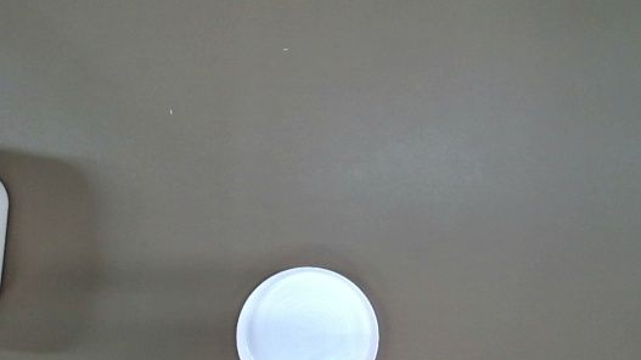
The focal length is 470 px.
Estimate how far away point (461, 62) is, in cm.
61.2
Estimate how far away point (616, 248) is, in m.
0.636
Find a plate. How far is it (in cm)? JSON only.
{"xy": [305, 320], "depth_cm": 62.4}
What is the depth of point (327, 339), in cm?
62.6
